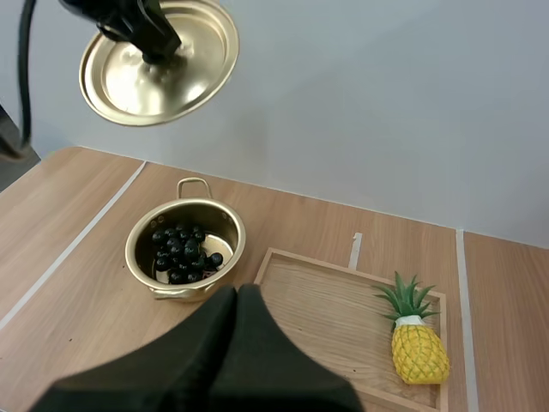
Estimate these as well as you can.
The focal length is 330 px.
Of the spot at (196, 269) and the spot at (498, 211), the spot at (498, 211) is higher.
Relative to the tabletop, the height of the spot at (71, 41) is 236 millimeters.
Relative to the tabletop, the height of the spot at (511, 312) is 0 millimeters.
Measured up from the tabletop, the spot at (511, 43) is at 301 millimeters.
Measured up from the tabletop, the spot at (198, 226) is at 38 millimeters.
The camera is 438 millimeters above the tabletop.
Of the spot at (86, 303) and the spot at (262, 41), the spot at (262, 41) is higher.
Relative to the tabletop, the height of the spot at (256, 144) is 96 millimeters.
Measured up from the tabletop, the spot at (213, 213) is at 60 millimeters.
